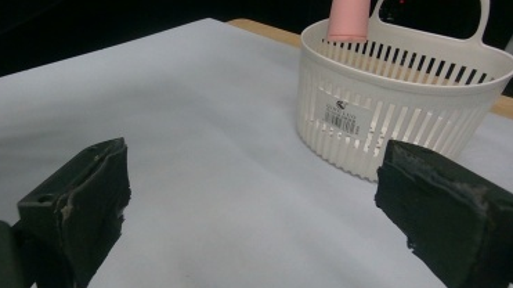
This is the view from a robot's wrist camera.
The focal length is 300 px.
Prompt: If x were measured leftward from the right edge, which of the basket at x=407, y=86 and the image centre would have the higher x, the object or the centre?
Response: The centre

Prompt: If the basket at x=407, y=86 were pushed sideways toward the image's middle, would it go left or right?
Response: Left

